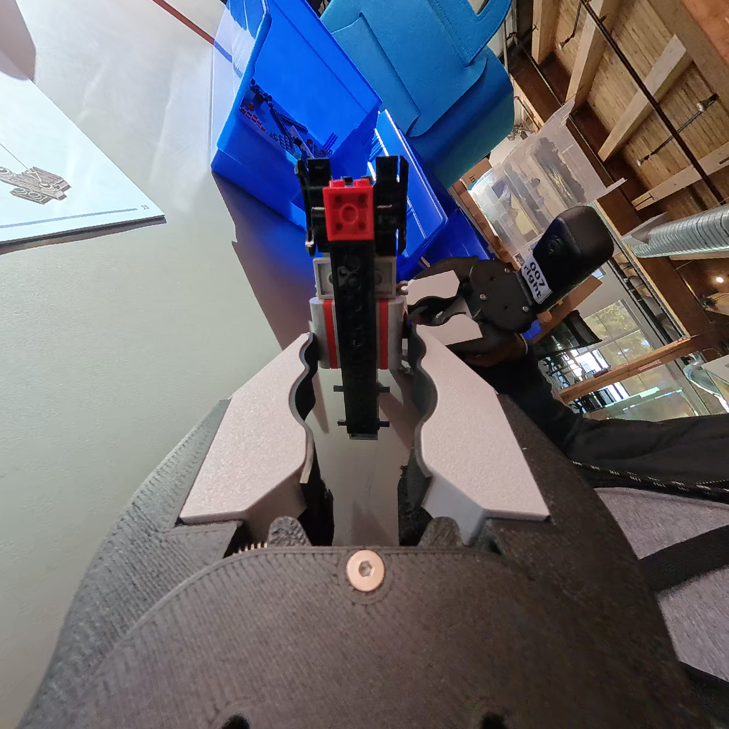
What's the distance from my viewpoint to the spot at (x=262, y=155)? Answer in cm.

Approximately 22.4cm.

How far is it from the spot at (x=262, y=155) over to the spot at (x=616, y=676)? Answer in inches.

Somewhere around 11.4in.

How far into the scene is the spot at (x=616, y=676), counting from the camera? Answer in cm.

It's about 4.0cm away.

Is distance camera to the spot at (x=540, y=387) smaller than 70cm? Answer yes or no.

yes

